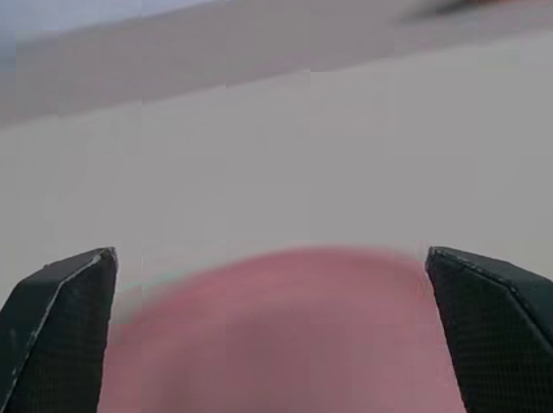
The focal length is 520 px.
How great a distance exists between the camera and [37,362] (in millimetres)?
62

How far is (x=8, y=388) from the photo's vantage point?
56mm

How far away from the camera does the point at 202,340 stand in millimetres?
213

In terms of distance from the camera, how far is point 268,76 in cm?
41.4

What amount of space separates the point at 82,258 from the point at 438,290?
0.068m

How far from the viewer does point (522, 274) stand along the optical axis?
3.17 inches

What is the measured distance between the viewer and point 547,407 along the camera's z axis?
0.068 m

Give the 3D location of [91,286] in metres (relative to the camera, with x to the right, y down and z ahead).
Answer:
(-0.031, 0.014, 0.085)

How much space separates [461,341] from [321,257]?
5.73 inches

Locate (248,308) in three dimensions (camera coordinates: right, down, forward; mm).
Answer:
(-12, 44, 223)

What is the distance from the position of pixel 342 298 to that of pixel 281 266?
32 millimetres

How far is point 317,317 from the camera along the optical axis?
8.45 inches

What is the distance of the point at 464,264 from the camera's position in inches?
3.61

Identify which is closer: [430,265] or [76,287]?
[76,287]
